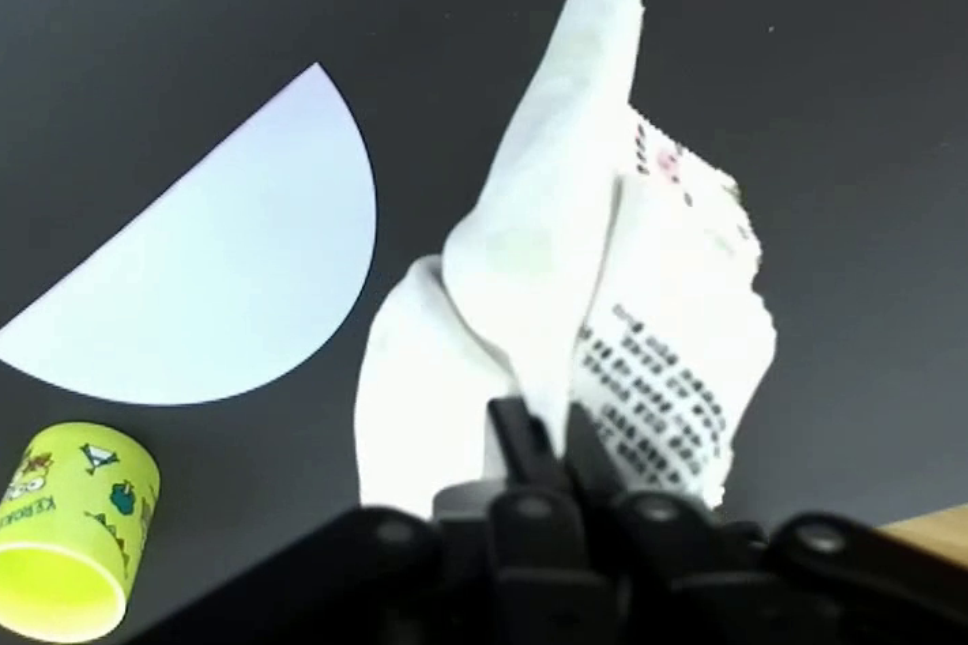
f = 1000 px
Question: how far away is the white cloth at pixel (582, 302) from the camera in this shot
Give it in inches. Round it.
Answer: 7 inches

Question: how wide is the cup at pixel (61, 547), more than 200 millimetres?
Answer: no

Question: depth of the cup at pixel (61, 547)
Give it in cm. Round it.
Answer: 53 centimetres

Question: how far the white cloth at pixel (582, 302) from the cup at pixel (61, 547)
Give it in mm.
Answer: 425 millimetres

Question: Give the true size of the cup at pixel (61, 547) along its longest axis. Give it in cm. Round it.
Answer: 13 centimetres

